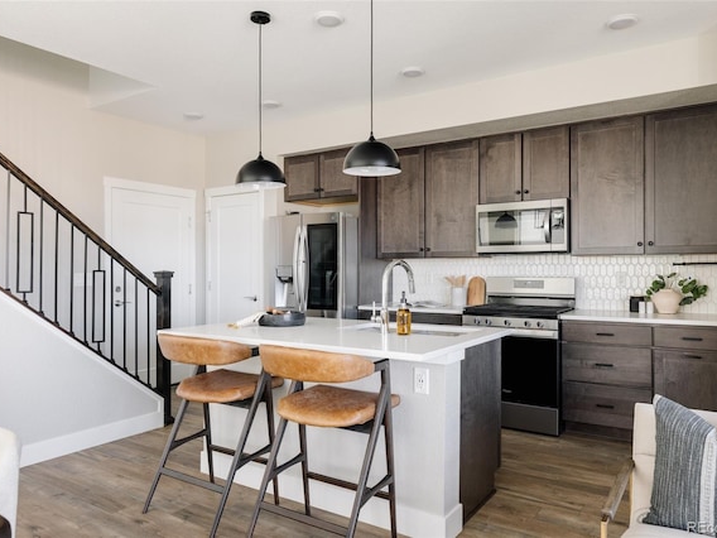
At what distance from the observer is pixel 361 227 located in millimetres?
5207

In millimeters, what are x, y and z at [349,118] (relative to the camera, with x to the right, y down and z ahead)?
(-88, -1422, 5013)

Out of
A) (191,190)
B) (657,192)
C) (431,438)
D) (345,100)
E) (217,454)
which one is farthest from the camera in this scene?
(191,190)

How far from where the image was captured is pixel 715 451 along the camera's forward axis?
154 centimetres

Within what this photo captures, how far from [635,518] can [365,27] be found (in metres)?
2.96

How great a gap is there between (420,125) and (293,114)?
1360 millimetres

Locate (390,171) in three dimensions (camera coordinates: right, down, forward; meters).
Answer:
(0.18, -0.54, 2.93)

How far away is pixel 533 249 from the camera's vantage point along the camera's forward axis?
14.2 ft

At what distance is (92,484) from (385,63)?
11.0 ft

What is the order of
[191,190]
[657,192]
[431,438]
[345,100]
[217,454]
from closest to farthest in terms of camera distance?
[431,438]
[217,454]
[657,192]
[345,100]
[191,190]

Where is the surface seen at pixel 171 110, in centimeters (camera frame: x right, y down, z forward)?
(-181, -153, 515)

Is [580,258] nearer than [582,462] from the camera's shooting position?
No

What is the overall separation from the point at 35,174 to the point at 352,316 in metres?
3.11

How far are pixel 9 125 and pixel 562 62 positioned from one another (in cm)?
457

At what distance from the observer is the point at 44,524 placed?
8.63 ft

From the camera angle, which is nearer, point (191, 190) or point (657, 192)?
point (657, 192)

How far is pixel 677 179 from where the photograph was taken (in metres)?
3.76

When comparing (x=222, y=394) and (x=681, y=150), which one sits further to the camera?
(x=681, y=150)

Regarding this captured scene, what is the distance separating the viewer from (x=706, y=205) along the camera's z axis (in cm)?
366

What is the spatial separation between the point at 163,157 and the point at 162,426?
2981 millimetres

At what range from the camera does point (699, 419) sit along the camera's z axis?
1.64 m

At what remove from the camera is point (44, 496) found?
295 cm

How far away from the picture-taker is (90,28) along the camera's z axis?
11.1 feet
